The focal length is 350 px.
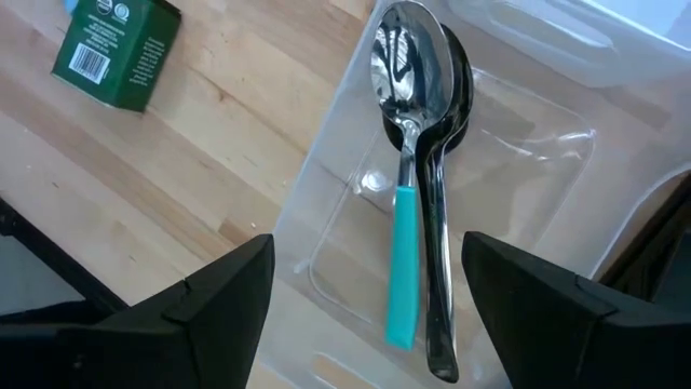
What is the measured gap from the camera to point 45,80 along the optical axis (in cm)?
28.3

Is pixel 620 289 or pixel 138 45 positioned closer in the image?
pixel 620 289

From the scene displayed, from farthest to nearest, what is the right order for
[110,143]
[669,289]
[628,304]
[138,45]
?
[110,143] > [138,45] > [669,289] > [628,304]

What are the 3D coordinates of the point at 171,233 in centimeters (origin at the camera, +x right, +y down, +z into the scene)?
(-13.2, 3.1, 26.7)

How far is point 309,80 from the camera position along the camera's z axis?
23.7 centimetres

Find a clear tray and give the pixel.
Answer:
[346, 249]

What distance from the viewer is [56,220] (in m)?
0.289

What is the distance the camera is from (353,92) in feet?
0.758

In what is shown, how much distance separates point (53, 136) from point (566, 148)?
0.377 metres

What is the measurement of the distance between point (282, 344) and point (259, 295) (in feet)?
0.600

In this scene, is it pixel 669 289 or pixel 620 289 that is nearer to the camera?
pixel 669 289

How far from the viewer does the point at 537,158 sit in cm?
21.0

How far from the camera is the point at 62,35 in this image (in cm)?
27.7

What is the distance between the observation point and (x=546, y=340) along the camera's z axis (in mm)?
76

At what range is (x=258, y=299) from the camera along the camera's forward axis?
9.0 cm

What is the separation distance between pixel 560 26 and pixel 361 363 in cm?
24.5

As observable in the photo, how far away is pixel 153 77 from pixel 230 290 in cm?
24.0

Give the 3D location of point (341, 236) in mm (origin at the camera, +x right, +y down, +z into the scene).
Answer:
(-2, 29, 239)
